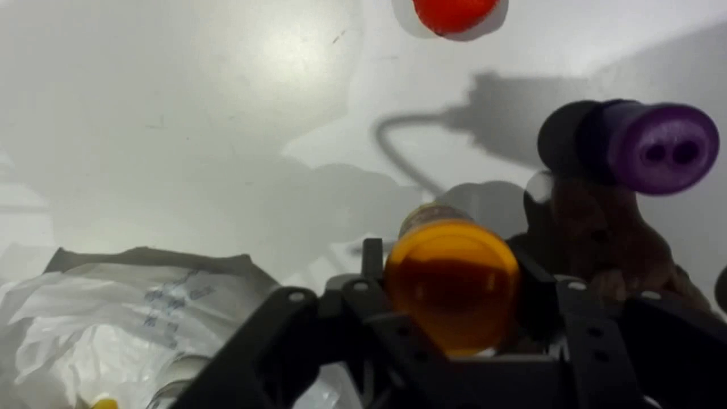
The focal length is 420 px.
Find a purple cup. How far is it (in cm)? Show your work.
Location: (647, 145)
Endpoints: (644, 192), (650, 105)
Span in pixels = sqrt((650 - 644)^2 + (192 - 105)^2) = 87 px
Actual span: about 4.3 cm
Depth = focal length * actual span / span in pixels = 420 * 4.3 / 87 = 20.8 cm
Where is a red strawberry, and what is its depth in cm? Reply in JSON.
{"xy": [447, 16], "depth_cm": 20.8}
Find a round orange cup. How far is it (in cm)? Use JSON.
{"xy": [450, 271], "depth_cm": 15.1}
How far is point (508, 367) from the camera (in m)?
0.094
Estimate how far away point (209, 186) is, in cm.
29.1
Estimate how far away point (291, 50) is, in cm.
25.8
